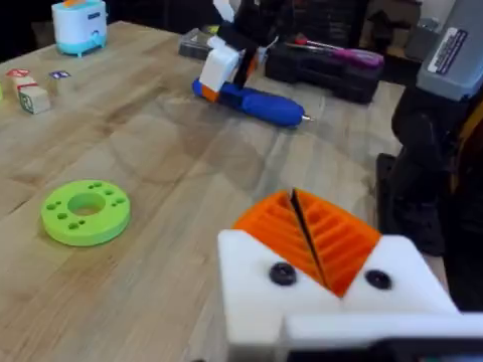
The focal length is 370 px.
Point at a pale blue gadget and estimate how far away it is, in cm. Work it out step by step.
Location: (81, 25)
Edges: (54, 28), (107, 28)
Apparent size = 107 - 54 = 53 px
Physical size ≈ 11.5 cm
Depth = focal length * physical size / apparent size = 370 * 11.5 / 53 = 80.3 cm
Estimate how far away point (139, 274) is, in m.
0.345
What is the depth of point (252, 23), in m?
0.531
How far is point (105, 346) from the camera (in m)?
0.287
